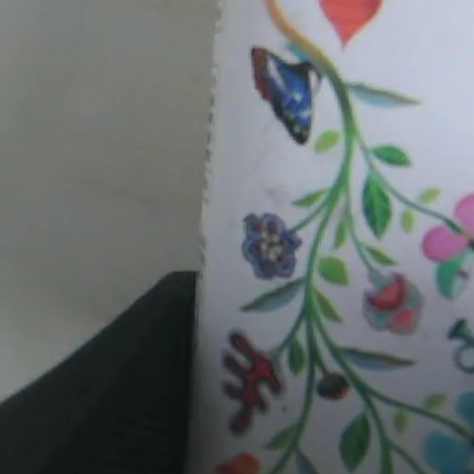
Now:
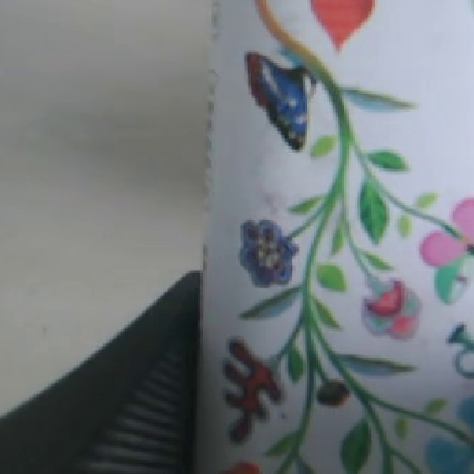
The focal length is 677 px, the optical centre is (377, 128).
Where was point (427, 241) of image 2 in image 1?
moved
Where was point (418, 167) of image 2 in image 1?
moved
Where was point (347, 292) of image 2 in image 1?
moved
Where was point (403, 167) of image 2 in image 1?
moved
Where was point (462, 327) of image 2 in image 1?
moved
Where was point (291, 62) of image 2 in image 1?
moved
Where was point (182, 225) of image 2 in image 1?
out of view
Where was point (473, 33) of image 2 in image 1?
moved
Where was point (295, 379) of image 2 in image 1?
moved
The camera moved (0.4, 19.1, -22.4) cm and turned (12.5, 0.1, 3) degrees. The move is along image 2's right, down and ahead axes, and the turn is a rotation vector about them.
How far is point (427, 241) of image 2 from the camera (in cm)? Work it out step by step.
Same point in image 1: it moved, so can't triangulate
Depth ≈ 8.1 cm
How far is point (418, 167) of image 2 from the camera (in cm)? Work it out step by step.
Same point in image 1: it moved, so can't triangulate
Depth ≈ 8.0 cm
